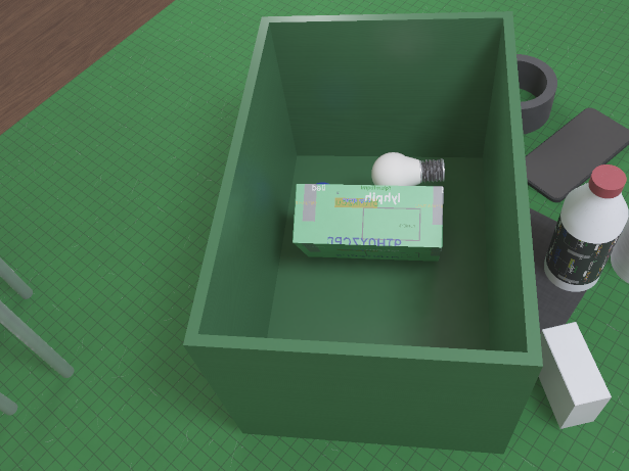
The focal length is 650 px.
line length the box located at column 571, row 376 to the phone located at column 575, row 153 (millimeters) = 329
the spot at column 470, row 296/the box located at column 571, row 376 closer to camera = box located at column 571, row 376
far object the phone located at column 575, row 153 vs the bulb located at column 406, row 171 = phone
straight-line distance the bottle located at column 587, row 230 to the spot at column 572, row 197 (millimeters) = 36
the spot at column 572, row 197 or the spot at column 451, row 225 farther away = spot at column 451, row 225
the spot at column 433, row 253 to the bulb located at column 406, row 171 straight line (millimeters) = 93
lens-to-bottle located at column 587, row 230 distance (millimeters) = 627
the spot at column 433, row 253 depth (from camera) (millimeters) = 700
